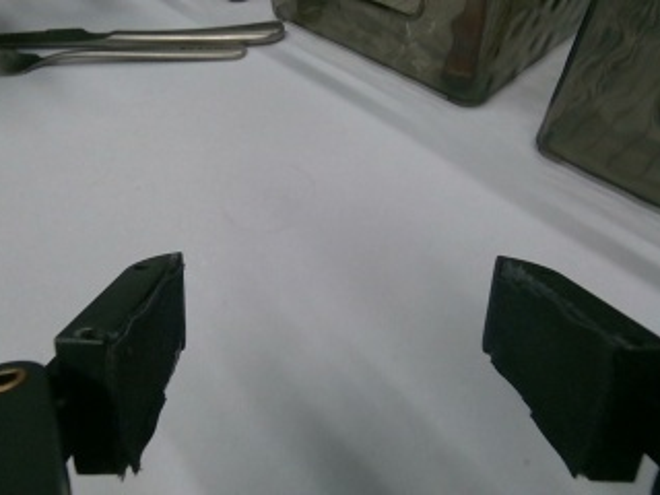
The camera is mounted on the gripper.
Let me know the depth of the surface at x=605, y=31. In inches, please. Digits only. Answer: 5.9
Tell me the distance from the viewpoint to the surface at x=559, y=423. In inches, please. Digits only. Answer: 3.0
How far away does the surface at x=423, y=186 sit from the point where this was shot (inches)? Digits only. Answer: 7.2
Kindly provide the distance between the surface at x=423, y=186 and the surface at x=559, y=423. In inches, please. Digits only. Answer: 4.7
The surface at x=545, y=310 nearer to the lens than the surface at x=77, y=258? Return a boolean. Answer: True
Which is nearest the camera out of the surface at x=161, y=347 and the surface at x=9, y=174? Answer: surface at x=161, y=347
How much distance lies between the surface at x=9, y=174 and the surface at x=161, y=347, point to point (inches)? Digits only. Answer: 7.3
